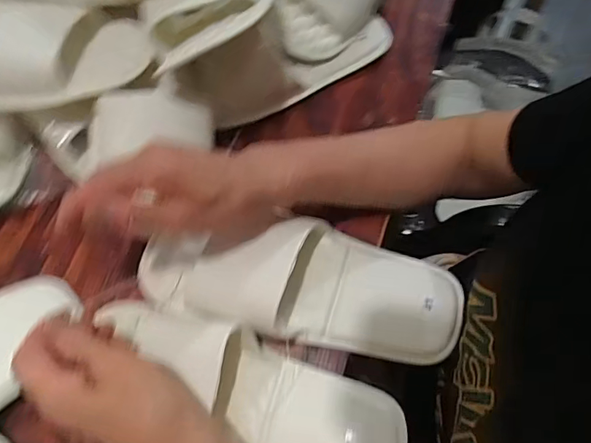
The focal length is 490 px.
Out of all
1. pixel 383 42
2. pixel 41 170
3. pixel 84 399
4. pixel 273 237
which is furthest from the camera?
pixel 383 42

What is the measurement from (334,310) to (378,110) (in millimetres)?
213

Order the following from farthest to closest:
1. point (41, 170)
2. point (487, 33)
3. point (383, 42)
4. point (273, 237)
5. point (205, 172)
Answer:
point (487, 33), point (383, 42), point (41, 170), point (273, 237), point (205, 172)

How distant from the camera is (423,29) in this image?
530 millimetres

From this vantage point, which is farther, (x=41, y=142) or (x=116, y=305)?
(x=41, y=142)

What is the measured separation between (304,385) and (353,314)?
6.7cm

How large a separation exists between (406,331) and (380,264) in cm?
6.0

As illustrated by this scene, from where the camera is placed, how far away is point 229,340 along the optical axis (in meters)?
0.36

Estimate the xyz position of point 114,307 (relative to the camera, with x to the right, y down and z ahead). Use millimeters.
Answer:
(-148, 71, 409)

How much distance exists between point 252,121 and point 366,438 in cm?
30.5

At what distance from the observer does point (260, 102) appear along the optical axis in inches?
18.97

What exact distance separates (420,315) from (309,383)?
104mm

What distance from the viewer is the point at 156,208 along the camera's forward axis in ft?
1.03

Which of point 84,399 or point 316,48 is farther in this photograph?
point 316,48

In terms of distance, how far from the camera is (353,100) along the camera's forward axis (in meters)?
0.50

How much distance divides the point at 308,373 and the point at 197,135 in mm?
226

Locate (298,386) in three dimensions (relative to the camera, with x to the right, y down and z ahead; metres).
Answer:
(0.003, 0.127, 0.376)

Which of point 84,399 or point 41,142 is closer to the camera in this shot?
point 84,399

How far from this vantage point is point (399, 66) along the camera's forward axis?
0.51 metres

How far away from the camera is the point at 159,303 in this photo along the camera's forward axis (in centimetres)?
40.4

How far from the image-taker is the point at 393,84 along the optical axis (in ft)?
1.67

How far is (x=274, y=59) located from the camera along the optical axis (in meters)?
0.47

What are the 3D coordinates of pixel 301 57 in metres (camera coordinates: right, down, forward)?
(0.007, -0.164, 0.485)
